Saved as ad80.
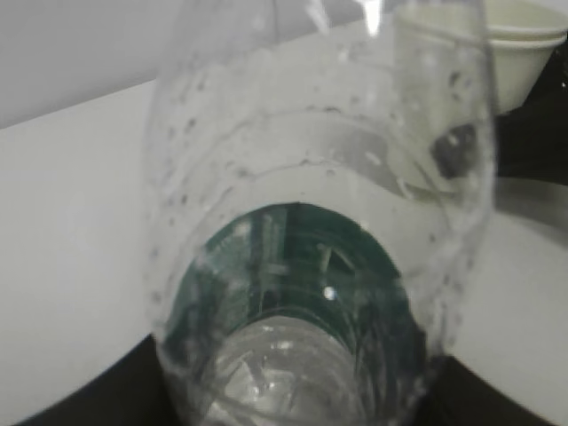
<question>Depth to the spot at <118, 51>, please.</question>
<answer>38.0cm</answer>
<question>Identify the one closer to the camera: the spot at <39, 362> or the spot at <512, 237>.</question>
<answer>The spot at <39, 362></answer>
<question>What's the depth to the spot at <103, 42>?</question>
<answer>36.9cm</answer>
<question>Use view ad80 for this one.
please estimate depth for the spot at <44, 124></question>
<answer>34.2cm</answer>
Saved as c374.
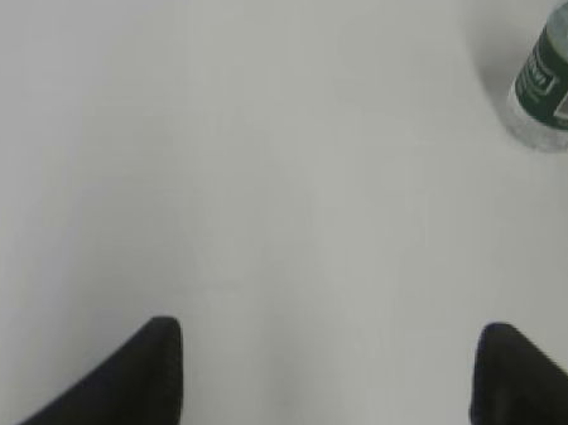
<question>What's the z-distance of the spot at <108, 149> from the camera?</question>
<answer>37.8cm</answer>
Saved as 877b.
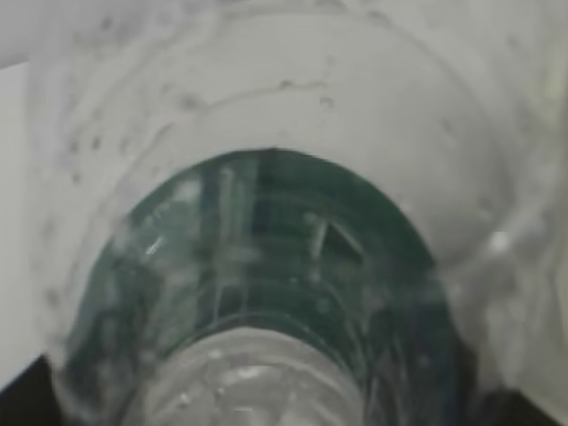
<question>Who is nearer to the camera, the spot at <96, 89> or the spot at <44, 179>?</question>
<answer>The spot at <44, 179></answer>
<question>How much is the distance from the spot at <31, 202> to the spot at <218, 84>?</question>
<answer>11.3cm</answer>
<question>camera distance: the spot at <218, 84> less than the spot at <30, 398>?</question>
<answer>Nope</answer>
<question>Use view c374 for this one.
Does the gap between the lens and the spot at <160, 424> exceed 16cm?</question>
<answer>Nope</answer>
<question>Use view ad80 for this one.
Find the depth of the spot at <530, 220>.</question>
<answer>23.2cm</answer>
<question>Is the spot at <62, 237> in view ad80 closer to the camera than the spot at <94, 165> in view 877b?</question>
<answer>Yep</answer>
